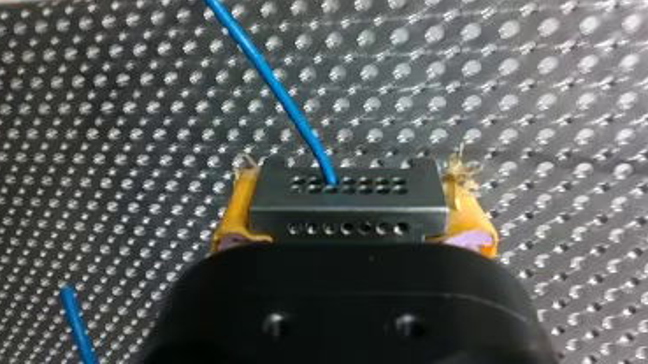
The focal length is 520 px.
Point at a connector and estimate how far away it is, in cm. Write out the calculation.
Position in the image: (345, 194)
Opposite edges: (252, 200), (445, 200)
Span in pixels = 445 - 252 = 193 px
True span ≈ 4.3 cm
Depth = focal length · true span / span in pixels = 520 · 4.3 / 193 = 11.6 cm
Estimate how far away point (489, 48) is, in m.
0.29
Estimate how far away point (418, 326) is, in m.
0.07
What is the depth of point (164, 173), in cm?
39.4
